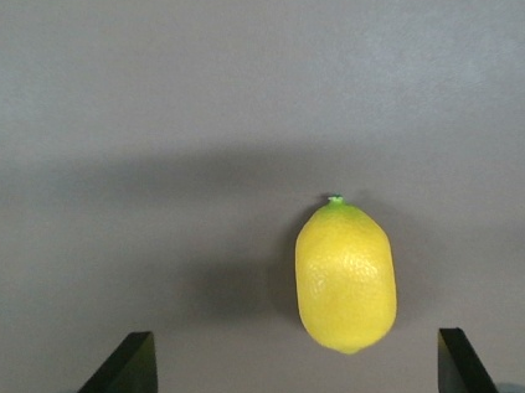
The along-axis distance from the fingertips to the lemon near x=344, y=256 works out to 91 mm.
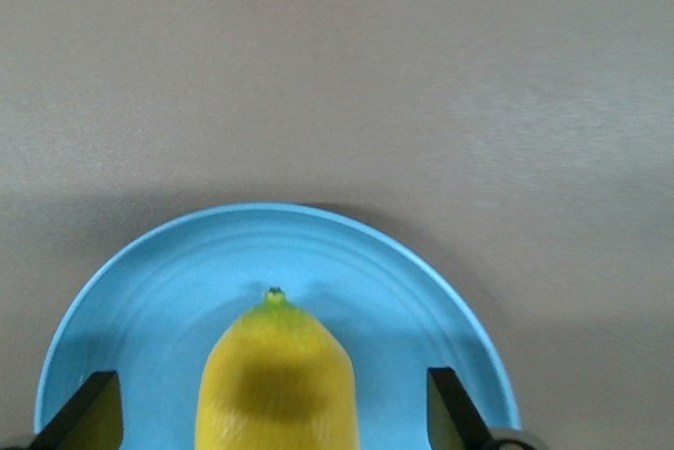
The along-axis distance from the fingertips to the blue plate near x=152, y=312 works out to 56 mm.
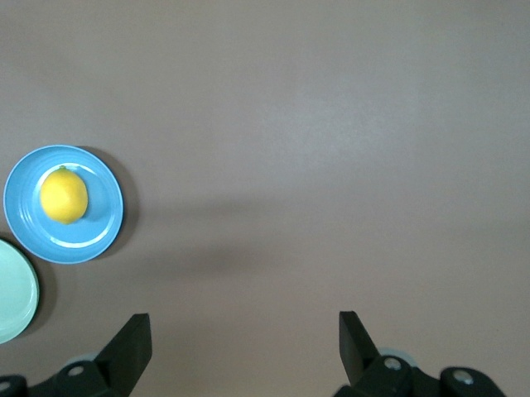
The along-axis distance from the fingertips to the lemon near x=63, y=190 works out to 328 mm.
